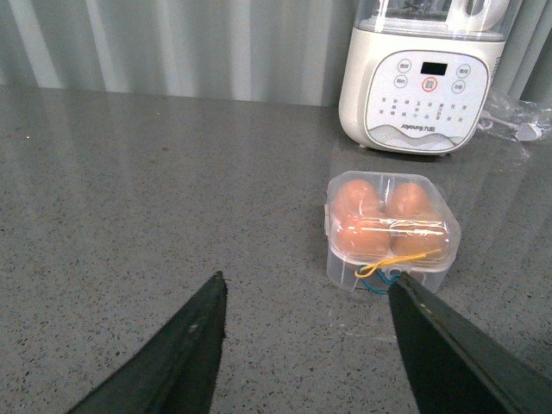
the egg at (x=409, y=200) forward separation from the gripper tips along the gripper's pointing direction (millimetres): 193
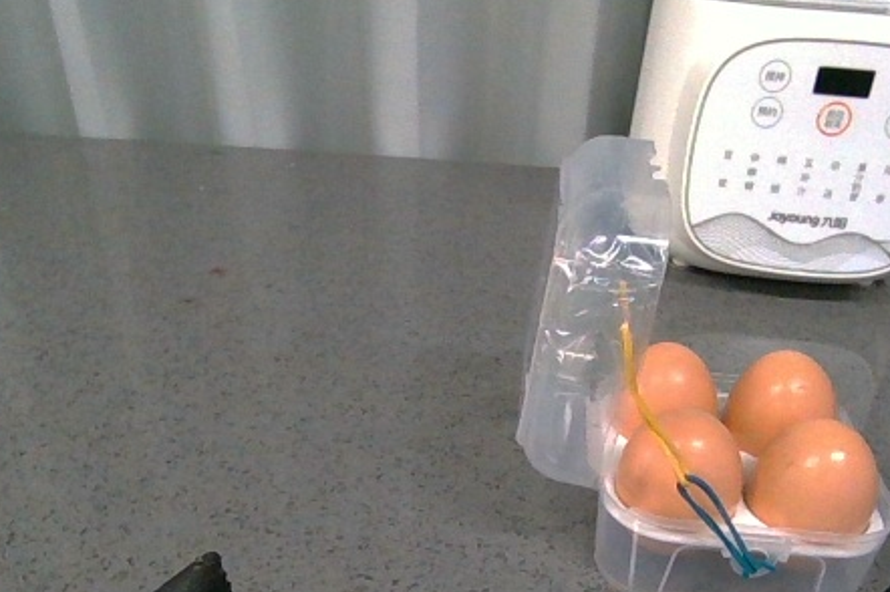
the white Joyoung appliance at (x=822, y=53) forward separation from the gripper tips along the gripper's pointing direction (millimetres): 407
